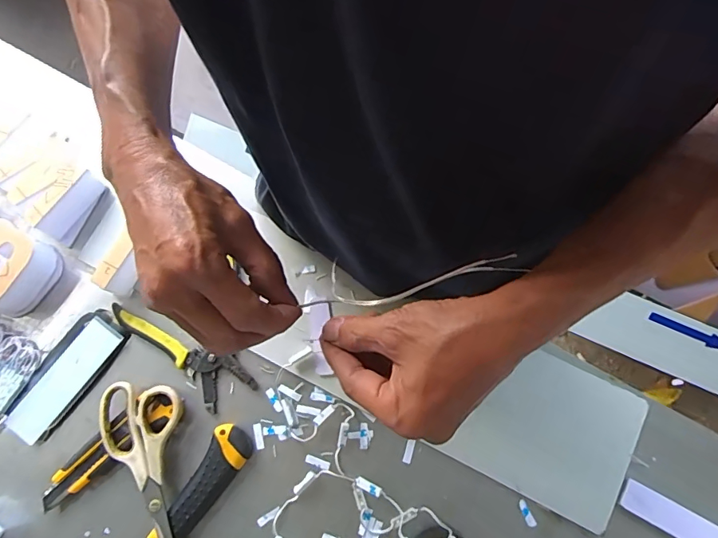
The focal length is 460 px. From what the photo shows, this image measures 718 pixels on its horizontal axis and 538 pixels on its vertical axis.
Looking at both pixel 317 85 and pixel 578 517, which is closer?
pixel 317 85

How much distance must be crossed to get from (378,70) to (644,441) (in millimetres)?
448

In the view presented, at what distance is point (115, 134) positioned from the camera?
28.6 cm

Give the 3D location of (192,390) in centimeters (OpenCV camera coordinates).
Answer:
(-17.4, 12.8, 47.6)

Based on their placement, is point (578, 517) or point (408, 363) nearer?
point (408, 363)

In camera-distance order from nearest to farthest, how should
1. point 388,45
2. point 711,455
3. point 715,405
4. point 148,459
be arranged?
point 388,45, point 148,459, point 711,455, point 715,405

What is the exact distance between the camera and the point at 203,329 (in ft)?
0.87

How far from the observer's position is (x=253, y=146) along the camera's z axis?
1.140ft

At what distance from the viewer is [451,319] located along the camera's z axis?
253 millimetres

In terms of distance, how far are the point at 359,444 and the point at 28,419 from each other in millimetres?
336

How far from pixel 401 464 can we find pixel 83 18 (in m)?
0.45

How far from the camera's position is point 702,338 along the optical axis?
3.908 feet

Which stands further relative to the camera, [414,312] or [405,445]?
[405,445]

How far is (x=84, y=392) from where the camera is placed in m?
0.47

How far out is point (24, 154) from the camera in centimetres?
51.3

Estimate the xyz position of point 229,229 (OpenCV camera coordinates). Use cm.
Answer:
(-7.7, -2.3, 27.5)

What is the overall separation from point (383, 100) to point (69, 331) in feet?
1.42

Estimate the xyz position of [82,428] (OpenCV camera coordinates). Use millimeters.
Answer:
(-287, 166, 466)

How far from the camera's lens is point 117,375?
477 mm

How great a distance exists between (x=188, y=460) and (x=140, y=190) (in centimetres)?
30.5

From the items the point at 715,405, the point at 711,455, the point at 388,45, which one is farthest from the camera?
the point at 715,405

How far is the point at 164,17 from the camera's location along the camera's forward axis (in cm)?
34.1

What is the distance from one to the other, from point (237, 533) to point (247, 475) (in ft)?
0.18
